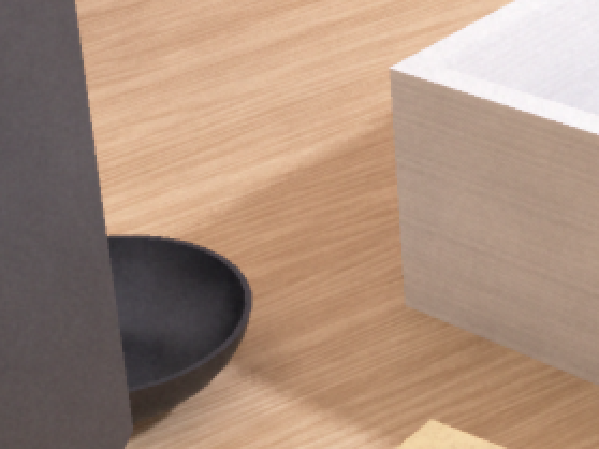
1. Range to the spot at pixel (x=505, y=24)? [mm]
936 mm
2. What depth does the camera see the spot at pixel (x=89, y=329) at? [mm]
693 mm
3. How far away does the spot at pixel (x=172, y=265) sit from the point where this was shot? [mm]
958 mm
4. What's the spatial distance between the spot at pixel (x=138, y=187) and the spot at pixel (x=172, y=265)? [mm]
135 mm
